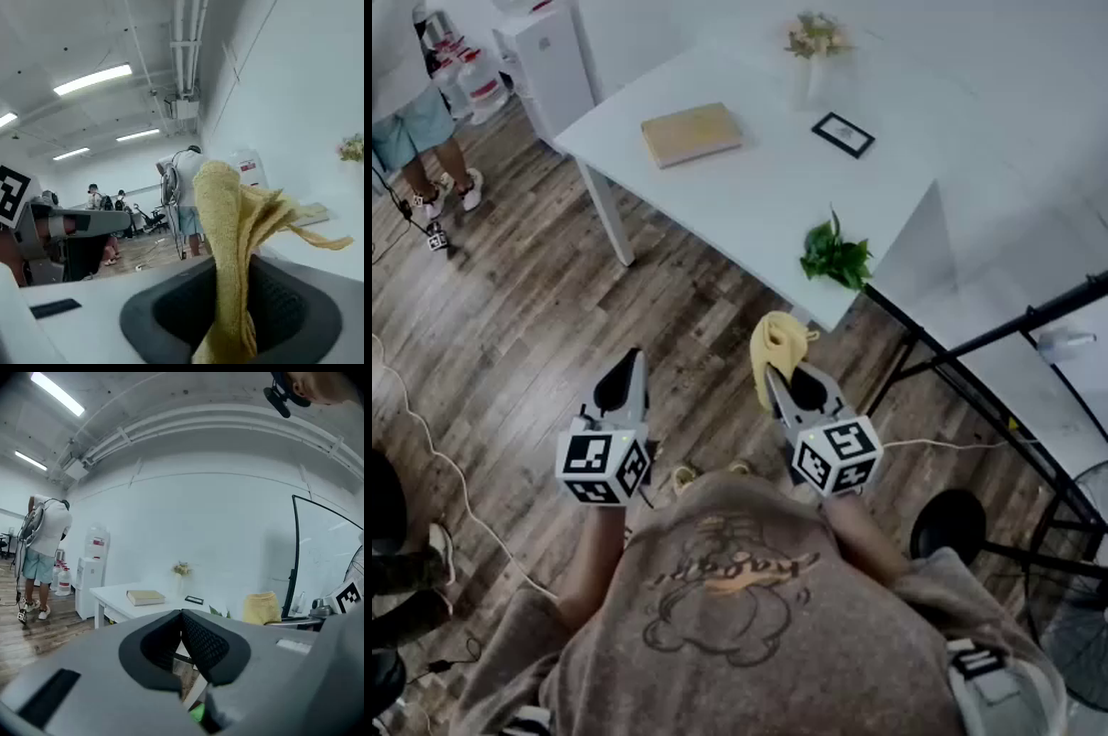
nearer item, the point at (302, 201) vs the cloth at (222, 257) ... the cloth at (222, 257)
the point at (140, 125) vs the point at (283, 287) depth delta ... 190.6 inches
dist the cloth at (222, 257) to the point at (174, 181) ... 70.6 inches
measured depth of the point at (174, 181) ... 73.9 inches
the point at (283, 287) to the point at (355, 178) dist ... 32.1 inches
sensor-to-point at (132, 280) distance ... 3.0 inches
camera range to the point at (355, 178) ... 18.6 inches
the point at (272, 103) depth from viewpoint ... 44.8 inches
